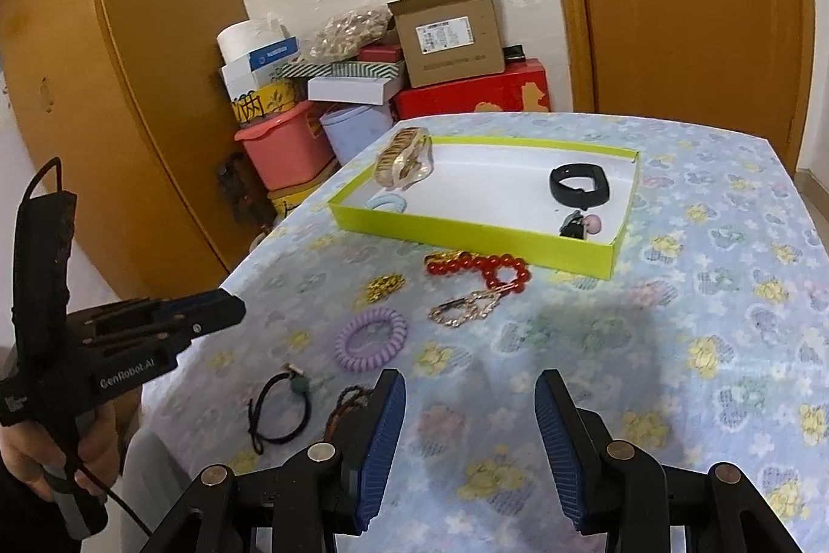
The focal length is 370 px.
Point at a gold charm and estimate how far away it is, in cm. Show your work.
Location: (380, 288)
Endpoints: (365, 295), (403, 277)
Size in the image = sqrt((403 - 365)**2 + (295 - 277)**2) = 42 px
True size ~ 3.5 cm
Distance from the camera = focal length * true size / size in the image = 370 * 3.5 / 42 = 30.8 cm
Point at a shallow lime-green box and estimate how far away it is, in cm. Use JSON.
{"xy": [498, 176], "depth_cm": 38.4}
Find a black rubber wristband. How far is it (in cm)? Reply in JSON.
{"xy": [568, 196], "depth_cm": 31.4}
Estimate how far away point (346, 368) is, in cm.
24.4
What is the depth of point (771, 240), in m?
0.244
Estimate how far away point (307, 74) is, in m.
0.777
